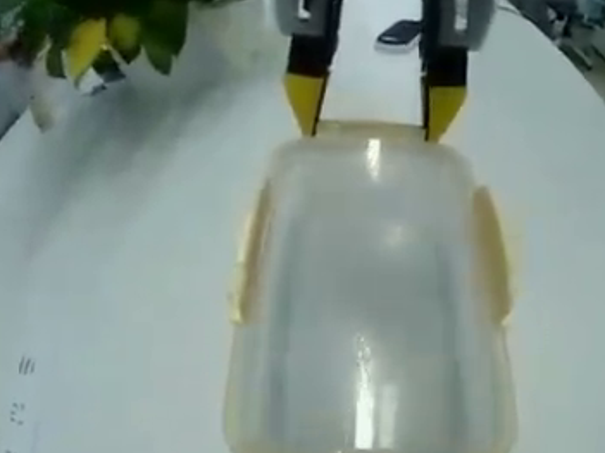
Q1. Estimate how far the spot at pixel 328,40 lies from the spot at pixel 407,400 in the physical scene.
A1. approx 181mm

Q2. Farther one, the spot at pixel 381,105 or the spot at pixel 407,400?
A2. The spot at pixel 381,105 is further.

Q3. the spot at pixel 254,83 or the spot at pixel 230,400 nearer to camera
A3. The spot at pixel 230,400, it seems.

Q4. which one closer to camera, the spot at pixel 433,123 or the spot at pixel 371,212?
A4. Looks like the spot at pixel 433,123.

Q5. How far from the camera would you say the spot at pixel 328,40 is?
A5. Close to 166mm.

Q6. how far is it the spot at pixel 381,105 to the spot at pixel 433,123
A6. ~180mm

